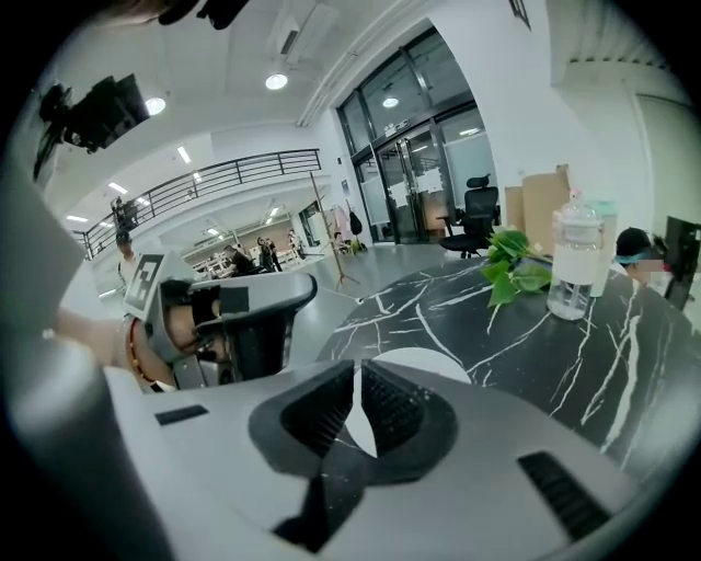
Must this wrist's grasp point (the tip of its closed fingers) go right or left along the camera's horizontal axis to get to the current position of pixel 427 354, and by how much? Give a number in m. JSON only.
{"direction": "right", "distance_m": 0.110}

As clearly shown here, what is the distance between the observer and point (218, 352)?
127 mm

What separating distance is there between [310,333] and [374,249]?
3.429 m

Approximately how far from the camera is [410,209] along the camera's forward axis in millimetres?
3683

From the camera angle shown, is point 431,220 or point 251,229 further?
point 251,229

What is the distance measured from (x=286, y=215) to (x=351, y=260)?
331.3 cm

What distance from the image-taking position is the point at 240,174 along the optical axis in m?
3.637

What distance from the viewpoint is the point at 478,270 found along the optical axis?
1.389ft

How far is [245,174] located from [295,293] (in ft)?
18.368

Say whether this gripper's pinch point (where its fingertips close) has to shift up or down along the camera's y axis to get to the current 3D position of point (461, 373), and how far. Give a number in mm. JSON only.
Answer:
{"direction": "down", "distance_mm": 63}

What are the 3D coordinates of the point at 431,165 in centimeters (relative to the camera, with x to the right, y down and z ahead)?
(152.5, -232.6, 282.6)

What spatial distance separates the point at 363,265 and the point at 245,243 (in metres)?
4.260

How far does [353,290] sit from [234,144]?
17.977ft

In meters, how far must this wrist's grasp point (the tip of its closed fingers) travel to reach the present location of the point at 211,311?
0.112

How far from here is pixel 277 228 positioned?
211.88 inches

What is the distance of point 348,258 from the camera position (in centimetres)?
445.5

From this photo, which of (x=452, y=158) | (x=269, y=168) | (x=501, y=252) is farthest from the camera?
(x=269, y=168)

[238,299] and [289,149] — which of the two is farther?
[289,149]

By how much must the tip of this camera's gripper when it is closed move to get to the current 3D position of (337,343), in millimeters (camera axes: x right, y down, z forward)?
(-29, 72, 208)

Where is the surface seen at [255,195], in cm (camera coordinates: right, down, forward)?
(-276.9, -233.7, 389.3)

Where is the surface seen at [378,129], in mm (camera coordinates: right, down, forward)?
(561, -3770, 3306)

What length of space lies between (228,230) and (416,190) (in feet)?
19.515

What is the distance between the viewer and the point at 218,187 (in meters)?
3.441

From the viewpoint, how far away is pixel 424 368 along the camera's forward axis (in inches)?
7.94

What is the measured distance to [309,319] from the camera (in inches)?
80.01

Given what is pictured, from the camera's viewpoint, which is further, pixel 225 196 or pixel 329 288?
pixel 225 196

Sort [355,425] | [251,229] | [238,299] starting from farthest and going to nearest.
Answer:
[251,229], [355,425], [238,299]
